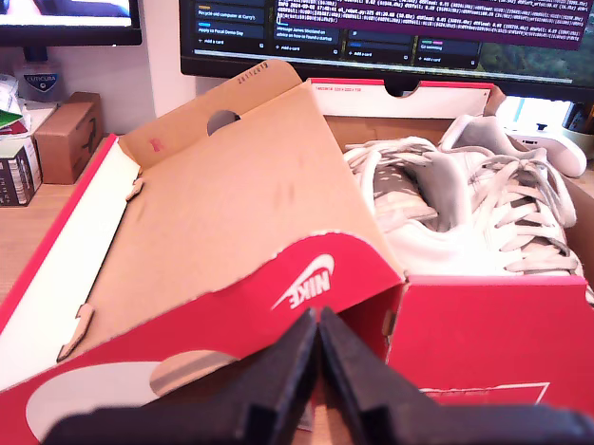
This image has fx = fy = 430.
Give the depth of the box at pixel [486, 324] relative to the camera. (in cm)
Looks like 20 centimeters.
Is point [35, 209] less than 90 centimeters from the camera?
Yes.
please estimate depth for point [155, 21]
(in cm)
Around 54 centimeters.
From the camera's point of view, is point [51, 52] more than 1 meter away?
No.
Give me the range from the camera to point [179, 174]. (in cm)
Its depth is about 43 centimeters.
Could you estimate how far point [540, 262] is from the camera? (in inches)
About 12 inches.
